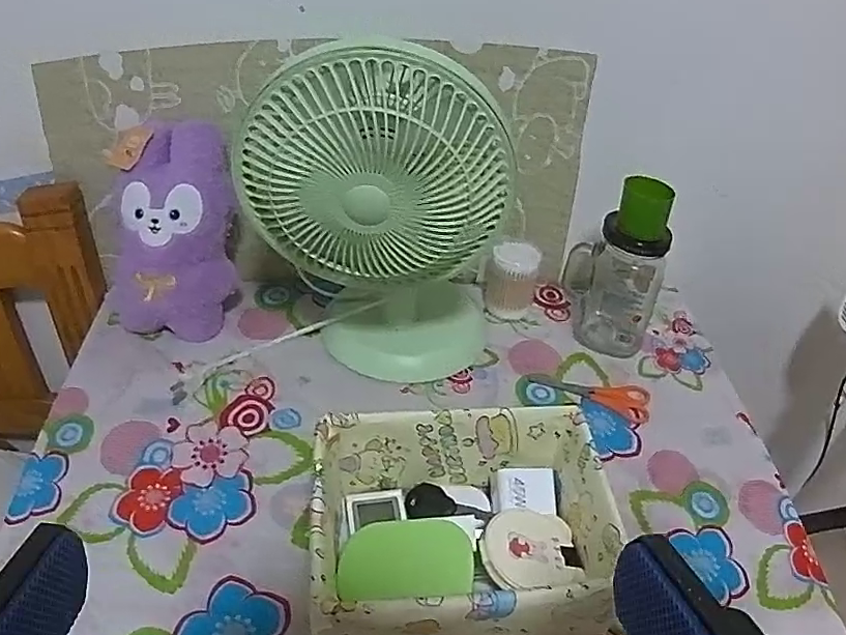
Query: Seen from the wrist camera, is moving the green fan toward the purple plush a move to the right or to the left?
a. right
b. left
Result: b
Query: Thinking about the purple plush, would the green fan need to go farther away from the camera or closer to the camera to end up in the same spot?
a. closer
b. farther
Result: b
Query: Estimate the width of the green fan: is it below 130 millimeters?
a. No
b. Yes
Result: a
Query: in the frame, does the purple plush sit left or right of the storage box at x=365, y=453?
a. left
b. right
Result: a
Query: Looking at the frame, which way is the purple plush from the storage box at x=365, y=453, up or down?
a. down
b. up
Result: b
